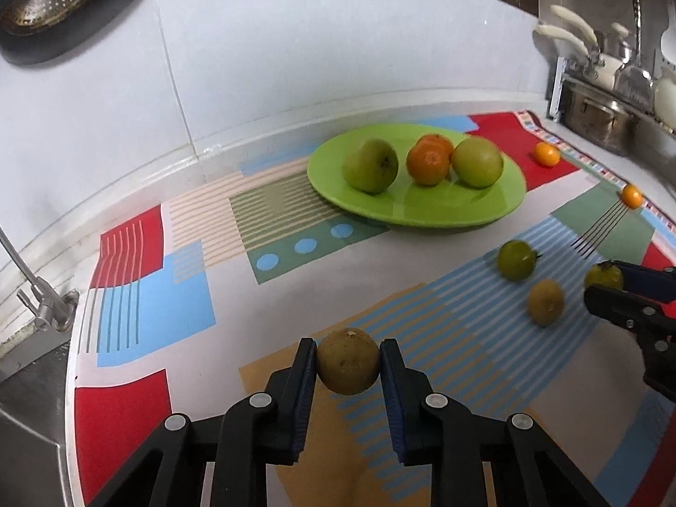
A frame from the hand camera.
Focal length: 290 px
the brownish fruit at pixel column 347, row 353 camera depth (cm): 10.1
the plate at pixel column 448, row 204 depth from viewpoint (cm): 23.4
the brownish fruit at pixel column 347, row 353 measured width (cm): 2.4
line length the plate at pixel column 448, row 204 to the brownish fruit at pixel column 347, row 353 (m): 0.182
